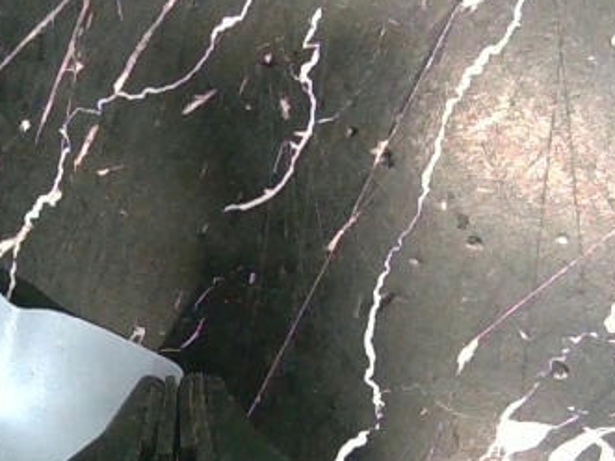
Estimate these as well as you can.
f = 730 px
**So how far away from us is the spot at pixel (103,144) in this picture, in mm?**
143 millimeters

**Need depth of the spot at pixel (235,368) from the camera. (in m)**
0.148 meters

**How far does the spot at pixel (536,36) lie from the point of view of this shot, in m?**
0.137 meters

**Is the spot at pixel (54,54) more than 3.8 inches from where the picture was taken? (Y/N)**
Y

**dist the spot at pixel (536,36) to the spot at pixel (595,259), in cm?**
4.1 centimeters

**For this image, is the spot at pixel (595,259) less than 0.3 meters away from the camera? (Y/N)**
Y

